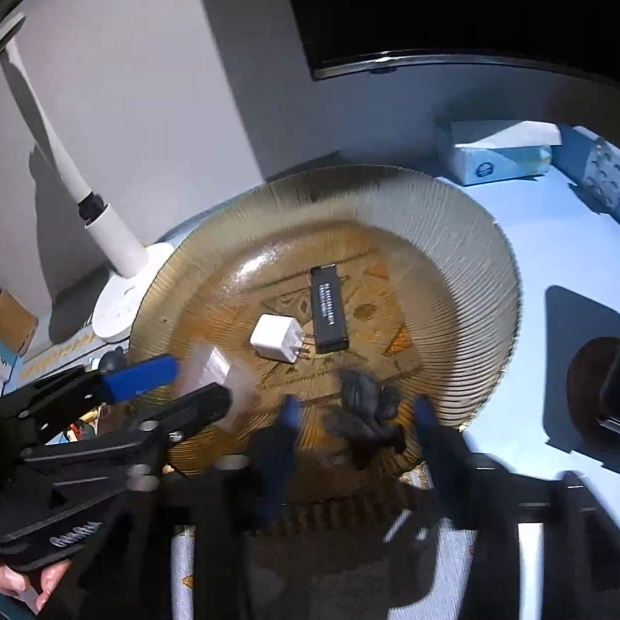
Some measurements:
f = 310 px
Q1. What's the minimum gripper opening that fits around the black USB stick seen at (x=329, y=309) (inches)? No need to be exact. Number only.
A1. 1

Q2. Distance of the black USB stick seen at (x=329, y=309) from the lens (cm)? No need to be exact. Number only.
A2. 24

